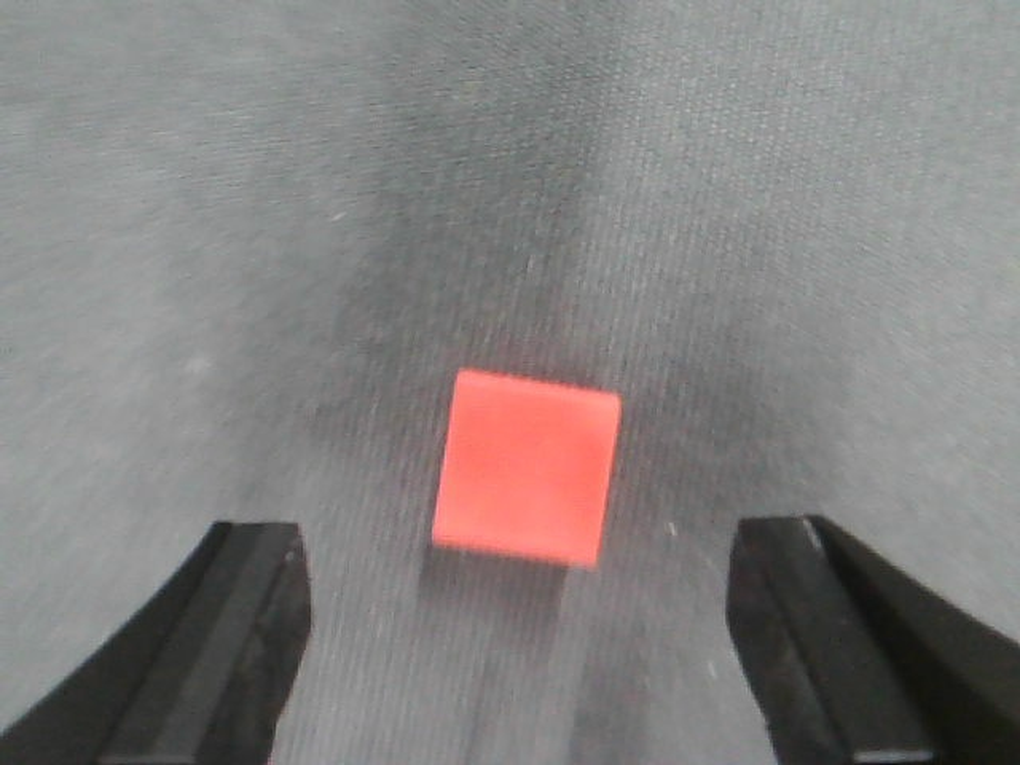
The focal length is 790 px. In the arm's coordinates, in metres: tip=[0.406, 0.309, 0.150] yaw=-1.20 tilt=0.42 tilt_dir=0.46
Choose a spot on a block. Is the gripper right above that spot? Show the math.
Block: at (526, 466)
Where the gripper would land: (514, 511)
Offset right in the image ≈ 0.001 m
Offset up in the image ≈ 0.009 m
Image right, in the arm's axes = (cos(yaw), sin(yaw)) = (cos(-1.20), sin(-1.20)) = (0.362, -0.932)
Image up, in the arm's axes = (-sin(yaw), cos(yaw)) = (0.932, 0.362)
Move = offset right × image right + offset up × image up = 0.001 × (0.362, -0.932) + 0.009 × (0.932, 0.362) = (0.009, 0.002) m
Goal = tip + move = (0.406, 0.309) + (0.009, 0.002) = (0.415, 0.311) m
Distance to move = √(0.009² + 0.002²) = 0.009 m
Lined up (within 0.02 m)? 0.009 < 0.02, so yes
